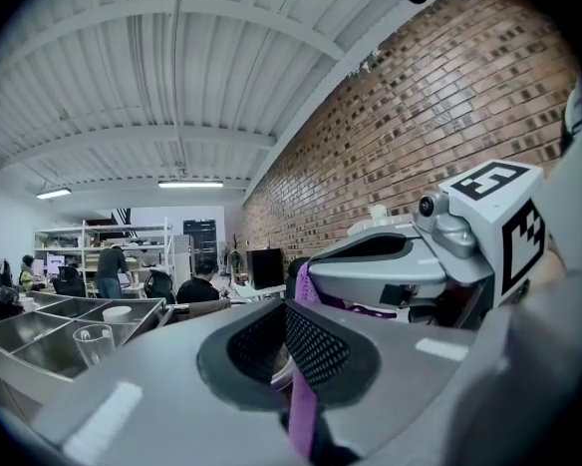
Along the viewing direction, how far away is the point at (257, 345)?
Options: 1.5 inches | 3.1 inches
3.1 inches
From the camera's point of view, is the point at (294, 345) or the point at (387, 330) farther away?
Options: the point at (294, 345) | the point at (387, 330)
the point at (294, 345)
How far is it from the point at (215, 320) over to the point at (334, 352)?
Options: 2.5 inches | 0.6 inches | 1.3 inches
2.5 inches
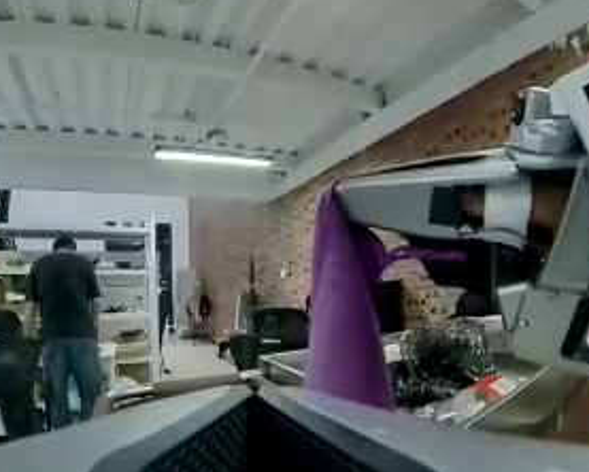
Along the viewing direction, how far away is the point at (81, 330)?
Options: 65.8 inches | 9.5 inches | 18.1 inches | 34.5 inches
65.8 inches
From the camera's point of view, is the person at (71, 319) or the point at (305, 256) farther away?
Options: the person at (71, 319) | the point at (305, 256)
the point at (305, 256)
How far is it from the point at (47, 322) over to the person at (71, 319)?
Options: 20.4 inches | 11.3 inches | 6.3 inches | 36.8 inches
6.3 inches
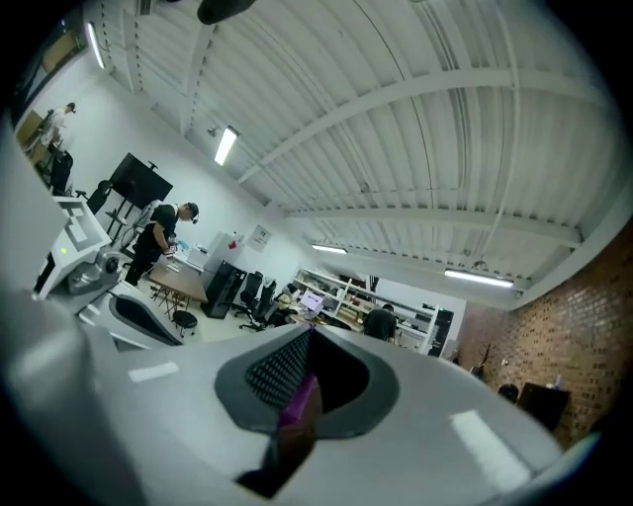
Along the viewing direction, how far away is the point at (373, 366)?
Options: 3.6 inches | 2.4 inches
2.4 inches
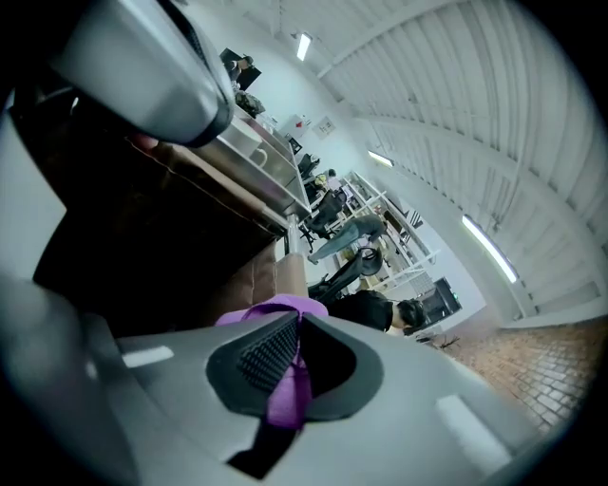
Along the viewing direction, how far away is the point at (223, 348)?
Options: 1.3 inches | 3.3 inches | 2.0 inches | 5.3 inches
2.0 inches
